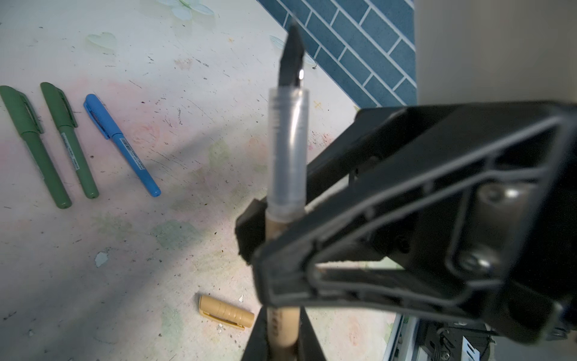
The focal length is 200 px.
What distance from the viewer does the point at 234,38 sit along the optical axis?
16.19 inches

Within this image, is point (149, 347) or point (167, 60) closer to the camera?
point (149, 347)

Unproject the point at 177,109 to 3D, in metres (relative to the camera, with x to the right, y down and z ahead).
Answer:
(-0.148, -0.117, 0.288)

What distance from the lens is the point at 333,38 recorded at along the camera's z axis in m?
0.52

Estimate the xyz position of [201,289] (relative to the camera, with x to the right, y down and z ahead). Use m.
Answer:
(-0.083, 0.089, 0.211)

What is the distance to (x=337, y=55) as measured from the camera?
0.53 m

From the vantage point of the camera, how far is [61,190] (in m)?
0.19

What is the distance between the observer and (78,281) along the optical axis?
0.582ft

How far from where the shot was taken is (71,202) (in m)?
0.20

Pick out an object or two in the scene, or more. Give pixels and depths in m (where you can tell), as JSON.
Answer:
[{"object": "blue pen", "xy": [122, 145], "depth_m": 0.228}, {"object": "uncapped golden-brown pen", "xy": [289, 149]}]

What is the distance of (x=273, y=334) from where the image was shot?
0.229ft

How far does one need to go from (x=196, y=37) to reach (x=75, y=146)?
0.911 feet

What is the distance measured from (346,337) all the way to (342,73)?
0.57 meters

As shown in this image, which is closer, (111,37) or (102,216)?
(102,216)

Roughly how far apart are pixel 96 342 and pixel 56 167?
0.16 meters

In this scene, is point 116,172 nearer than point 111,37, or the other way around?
point 116,172

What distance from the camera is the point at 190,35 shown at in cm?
36.3

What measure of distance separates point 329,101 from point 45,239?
48.2 cm
